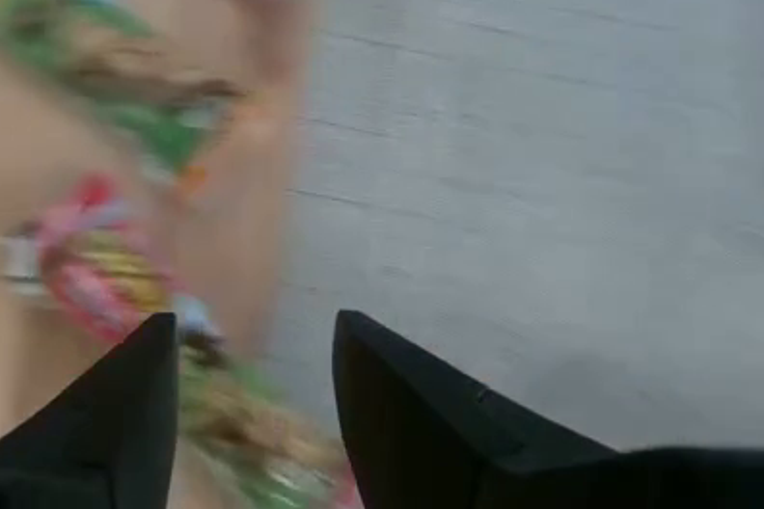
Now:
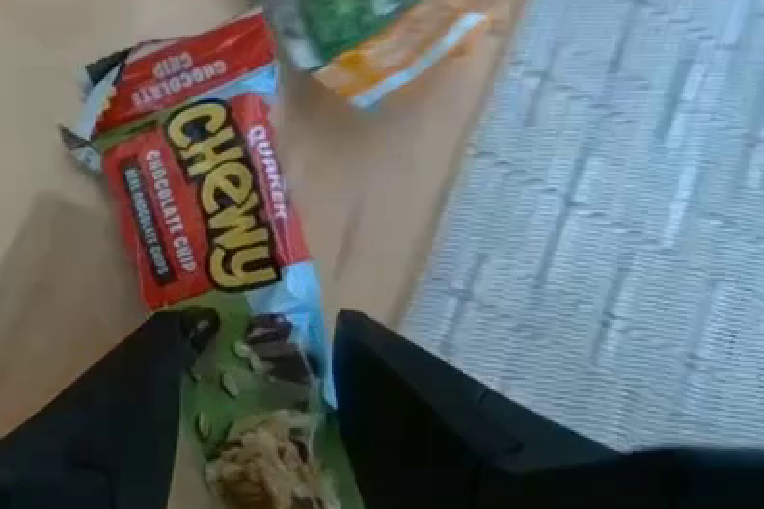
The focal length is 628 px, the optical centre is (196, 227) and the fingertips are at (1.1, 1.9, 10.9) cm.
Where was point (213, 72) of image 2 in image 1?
[94, 211]
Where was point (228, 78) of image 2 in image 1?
[104, 211]
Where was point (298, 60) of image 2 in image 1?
[155, 177]
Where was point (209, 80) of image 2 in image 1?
[93, 216]
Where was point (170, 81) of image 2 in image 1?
[71, 225]
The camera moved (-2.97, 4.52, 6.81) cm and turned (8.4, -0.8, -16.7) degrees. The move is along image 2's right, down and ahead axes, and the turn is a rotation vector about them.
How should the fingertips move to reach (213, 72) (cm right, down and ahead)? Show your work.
Same point in image 1: (94, 211)
Lens distortion: small
With the camera's turn undone = (94, 211) rotated by (-8.4, 0.8, 16.7) degrees = (98, 275)
Parallax in y = 275 − 72 = 203 px
Pixels from centre = 275 − 227 = 48 px
Depth = (focal length × move down − pixels from centre × move ahead) ÷ parallax = (628 × 4.52 − 48 × 6.81) ÷ 203 = (2838.56 − 326.88) ÷ 203 = 2511.68 ÷ 203 = 12.4 cm
Right of the camera = (x − centre x) × depth ÷ focal length = (213 − 196) × 12.4 ÷ 628 = 0.3 cm
Down from the camera = (y − centre y) × depth ÷ focal length = (72 − 227) × 12.4 ÷ 628 = -3.1 cm
From the fingertips = (right, down, depth) − fingertips = (0.3, -3.1, 12.4) − (1.1, 1.9, 10.9) = (-0.8, -5.0, 1.5) cm
Is that point where the fingertips would close? no
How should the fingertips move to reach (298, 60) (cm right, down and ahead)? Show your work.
Same point in image 1: (155, 177)
Lens distortion: small
With the camera's turn undone = (155, 177) rotated by (-8.4, 0.8, 16.7) degrees = (166, 260)
Parallax in y = 260 − 60 = 200 px
Pixels from centre = 260 − 227 = 33 px
Depth = (focal length × move down − pixels from centre × move ahead) ÷ parallax = (628 × 4.52 − 33 × 6.81) ÷ 200 = (2838.56 − 224.73) ÷ 200 = 2613.83 ÷ 200 = 13.1 cm
Right of the camera = (x − centre x) × depth ÷ focal length = (298 − 196) × 13.1 ÷ 628 = 2.1 cm
Down from the camera = (y − centre y) × depth ÷ focal length = (60 − 227) × 13.1 ÷ 628 = -3.5 cm
From the fingertips = (right, down, depth) − fingertips = (2.1, -3.5, 13.1) − (1.1, 1.9, 10.9) = (1.0, -5.4, 2.2) cm
Is that point where the fingertips would close? no
